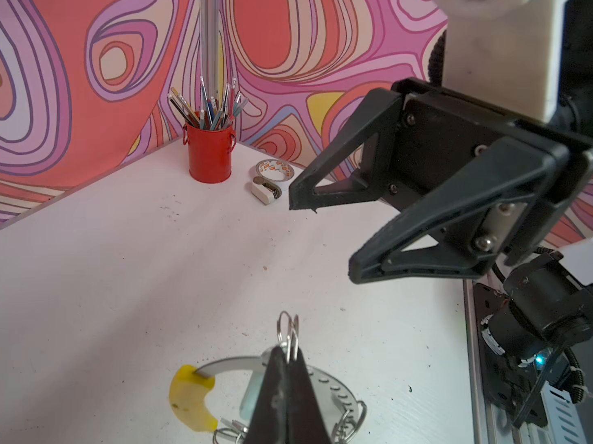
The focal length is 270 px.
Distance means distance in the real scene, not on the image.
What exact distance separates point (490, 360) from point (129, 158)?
30.22 inches

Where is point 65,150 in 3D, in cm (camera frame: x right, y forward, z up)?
(-43.3, 48.6, 12.5)

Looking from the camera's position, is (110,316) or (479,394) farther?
(479,394)

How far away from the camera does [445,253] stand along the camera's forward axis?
140 mm

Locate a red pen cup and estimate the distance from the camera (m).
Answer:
(208,156), 0.544 m

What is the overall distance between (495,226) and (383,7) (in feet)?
1.832

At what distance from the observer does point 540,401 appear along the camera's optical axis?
14.96 inches

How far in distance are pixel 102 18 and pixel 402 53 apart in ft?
1.867

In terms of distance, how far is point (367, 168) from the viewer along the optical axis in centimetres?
17.0

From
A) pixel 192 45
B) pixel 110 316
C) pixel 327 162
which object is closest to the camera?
pixel 327 162

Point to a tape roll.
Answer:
[274,170]

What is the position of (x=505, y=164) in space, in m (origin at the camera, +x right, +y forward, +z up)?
(0.081, 0.109, 0.021)

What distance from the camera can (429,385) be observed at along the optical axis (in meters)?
0.374

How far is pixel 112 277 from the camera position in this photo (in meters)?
0.389

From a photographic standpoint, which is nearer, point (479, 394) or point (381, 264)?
point (381, 264)

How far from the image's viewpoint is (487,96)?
134 millimetres

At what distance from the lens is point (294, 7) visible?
580mm

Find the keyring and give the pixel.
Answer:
[229,362]

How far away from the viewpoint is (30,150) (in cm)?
43.6

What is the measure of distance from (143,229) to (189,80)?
1.423 ft
